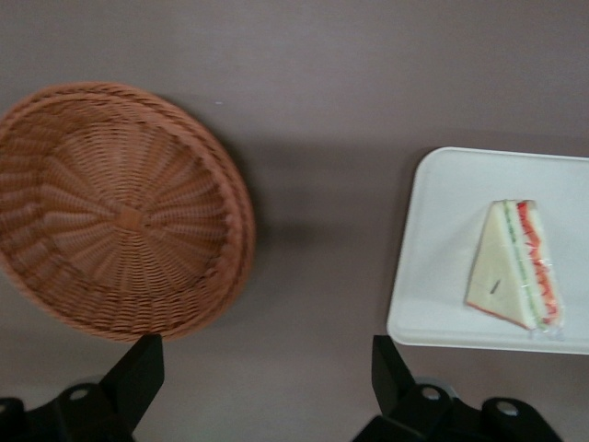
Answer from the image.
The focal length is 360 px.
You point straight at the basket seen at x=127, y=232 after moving 189 mm to the left and 0 mm up.
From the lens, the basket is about 426 mm away.
